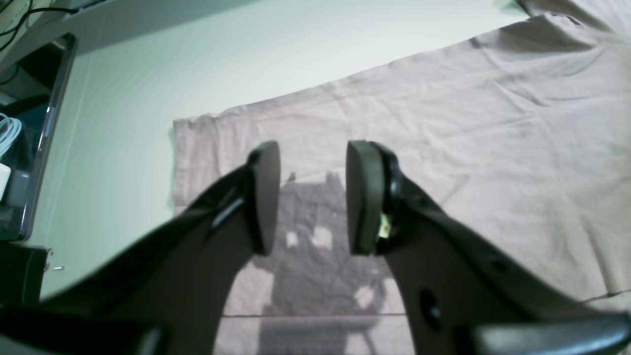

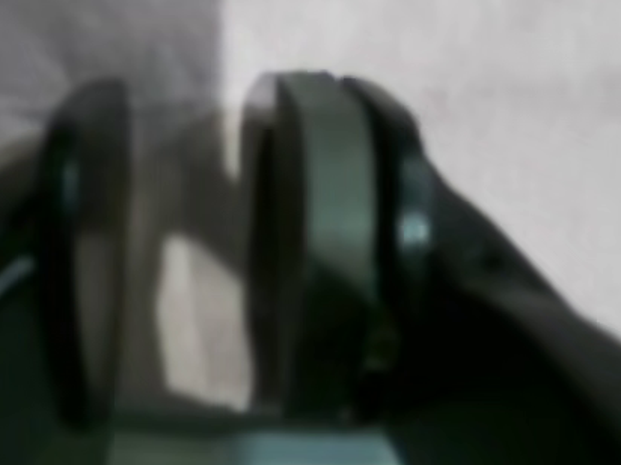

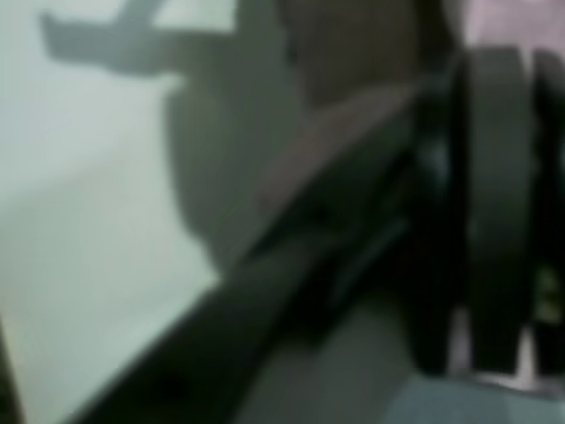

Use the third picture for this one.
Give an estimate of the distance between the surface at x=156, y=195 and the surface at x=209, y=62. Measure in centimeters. 4.4 cm.
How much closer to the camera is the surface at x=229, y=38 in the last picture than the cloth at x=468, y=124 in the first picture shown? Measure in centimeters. 5.1 cm.
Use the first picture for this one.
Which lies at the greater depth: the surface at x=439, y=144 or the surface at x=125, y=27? The surface at x=125, y=27.
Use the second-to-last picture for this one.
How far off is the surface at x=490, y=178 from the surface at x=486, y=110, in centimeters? 1.1 cm.
